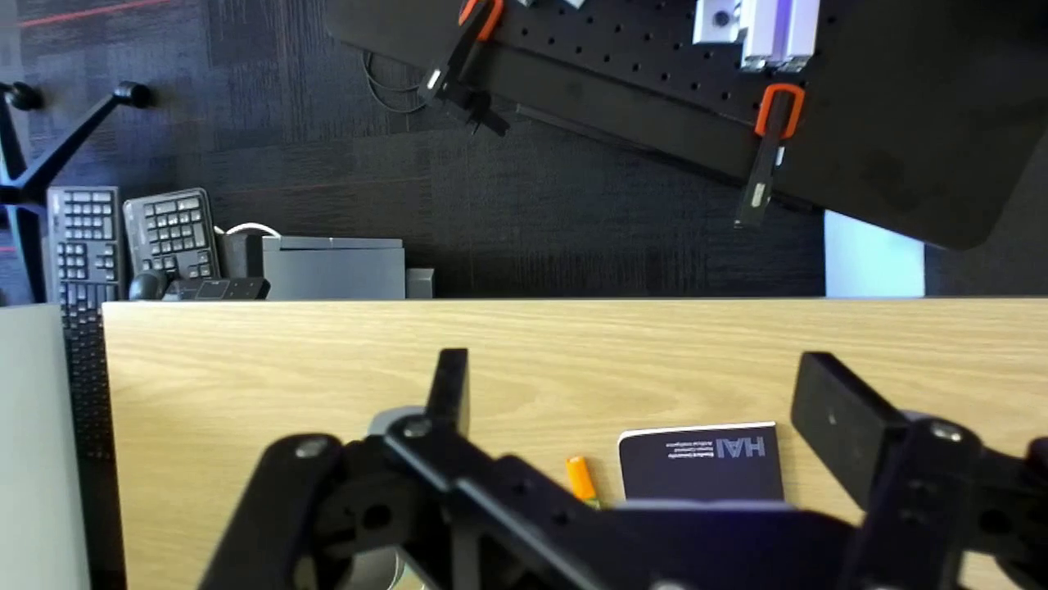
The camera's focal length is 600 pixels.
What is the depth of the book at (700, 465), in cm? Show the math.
Actual size: about 13.5 cm
Edges: (621, 471), (780, 461)
Apparent size = sqrt((780 - 621)^2 + (471 - 461)^2) = 159 px
Distance = focal length * actual size / apparent size = 600 * 13.5 / 159 = 50.9 cm
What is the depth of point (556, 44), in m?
0.513
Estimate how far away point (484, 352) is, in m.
0.578
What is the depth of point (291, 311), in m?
0.622
